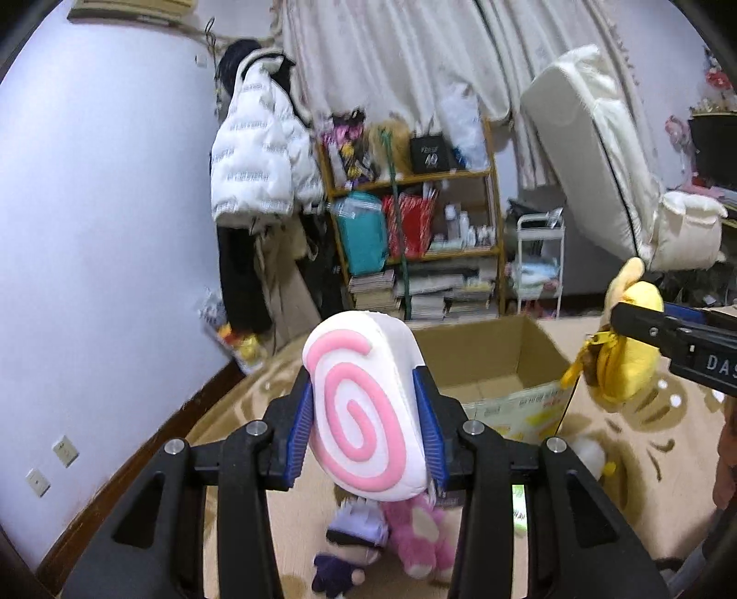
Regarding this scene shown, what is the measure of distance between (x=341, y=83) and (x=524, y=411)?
144.9 centimetres

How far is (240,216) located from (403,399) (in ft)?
2.92

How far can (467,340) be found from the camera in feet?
1.20

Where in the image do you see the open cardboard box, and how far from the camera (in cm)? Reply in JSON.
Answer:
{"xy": [488, 363], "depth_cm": 37.9}

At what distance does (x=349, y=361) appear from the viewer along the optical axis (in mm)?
97

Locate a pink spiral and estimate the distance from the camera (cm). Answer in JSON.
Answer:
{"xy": [364, 409], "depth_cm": 9.2}

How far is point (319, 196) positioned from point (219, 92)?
3.127 ft

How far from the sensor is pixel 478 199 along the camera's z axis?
122.7 cm

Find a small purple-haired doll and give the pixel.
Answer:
(350, 548)

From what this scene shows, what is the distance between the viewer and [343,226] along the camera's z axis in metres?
1.11

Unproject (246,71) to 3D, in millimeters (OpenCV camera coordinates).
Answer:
(-498, -970, 829)

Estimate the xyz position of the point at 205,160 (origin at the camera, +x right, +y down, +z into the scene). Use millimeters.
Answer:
(-784, -693, 1116)

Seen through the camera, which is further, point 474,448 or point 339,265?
point 339,265

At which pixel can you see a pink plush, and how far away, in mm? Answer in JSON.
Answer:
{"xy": [419, 539], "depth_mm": 174}

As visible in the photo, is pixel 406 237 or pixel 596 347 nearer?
pixel 596 347

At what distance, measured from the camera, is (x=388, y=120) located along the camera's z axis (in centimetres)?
112.7

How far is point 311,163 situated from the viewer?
0.99 meters

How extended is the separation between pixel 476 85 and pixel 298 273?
116.4 centimetres

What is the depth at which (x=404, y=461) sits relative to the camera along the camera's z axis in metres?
0.08

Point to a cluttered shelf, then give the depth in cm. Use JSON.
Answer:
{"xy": [414, 230], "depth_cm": 110.6}

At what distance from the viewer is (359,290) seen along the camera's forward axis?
1224 millimetres
